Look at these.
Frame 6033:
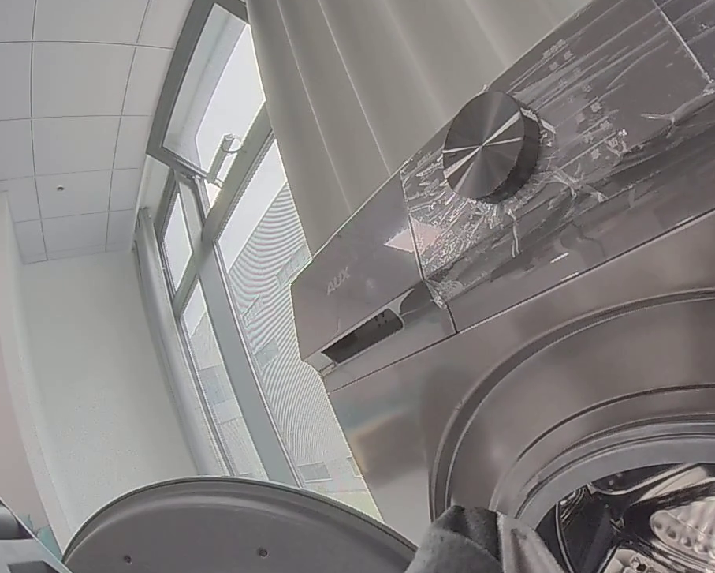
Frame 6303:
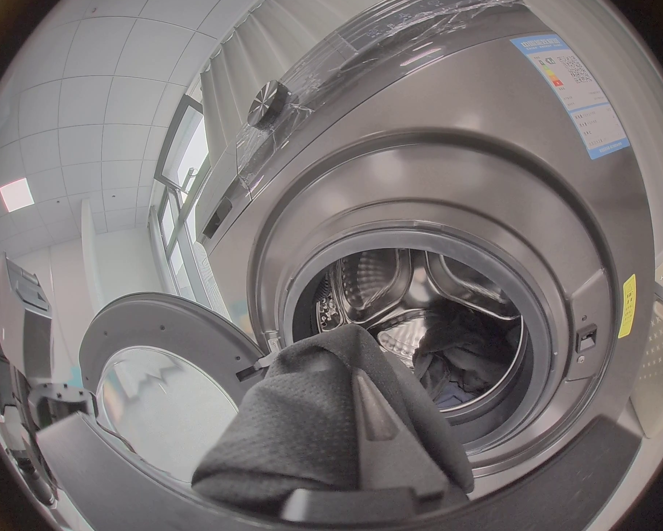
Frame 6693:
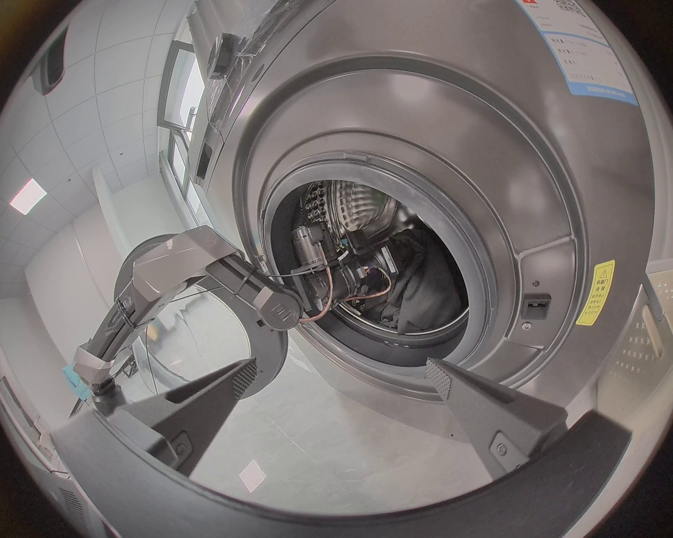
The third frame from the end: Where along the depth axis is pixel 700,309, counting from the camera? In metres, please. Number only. 0.14
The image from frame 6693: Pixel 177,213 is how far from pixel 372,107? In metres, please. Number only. 3.95
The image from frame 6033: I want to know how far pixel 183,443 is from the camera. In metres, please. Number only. 3.36
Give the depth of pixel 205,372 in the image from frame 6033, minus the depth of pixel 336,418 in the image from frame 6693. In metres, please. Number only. 2.71
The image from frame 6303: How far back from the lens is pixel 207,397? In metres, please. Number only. 0.22
